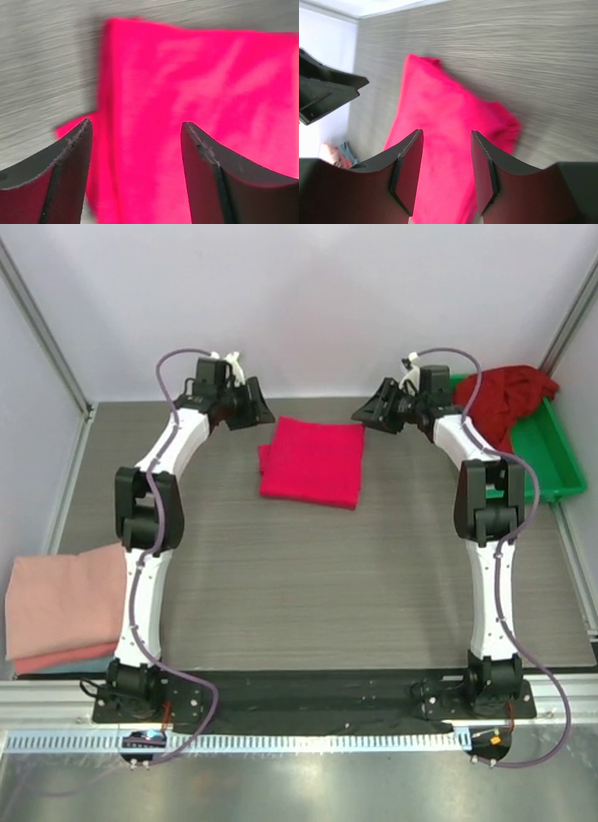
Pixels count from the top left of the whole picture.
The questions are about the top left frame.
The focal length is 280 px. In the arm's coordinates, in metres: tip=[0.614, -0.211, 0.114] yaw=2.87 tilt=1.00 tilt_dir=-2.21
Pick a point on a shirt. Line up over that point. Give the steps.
Shirt: pixel (222, 90)
Going straight down, the gripper lands at: (86, 117)
Error right in the picture ≈ 0.117 m
Error up in the picture ≈ 0.022 m
Picture right, in the arm's axes = (cos(yaw), sin(yaw)) = (cos(2.87), sin(2.87)) = (-0.963, 0.268)
Picture up, in the arm's axes = (-sin(yaw), cos(yaw)) = (-0.268, -0.963)
Move = error right × picture right + error up × picture up = 0.117 × (-0.963, 0.268) + 0.022 × (-0.268, -0.963) = (-0.119, 0.010) m
Goal = tip + move = (0.614, -0.211) + (-0.119, 0.010) = (0.495, -0.201) m
Distance to move = √((-0.119)² + 0.010²) = 0.119 m
Lined up to begin with (within 0.02 m)? 0.119 ≥ 0.02, so no
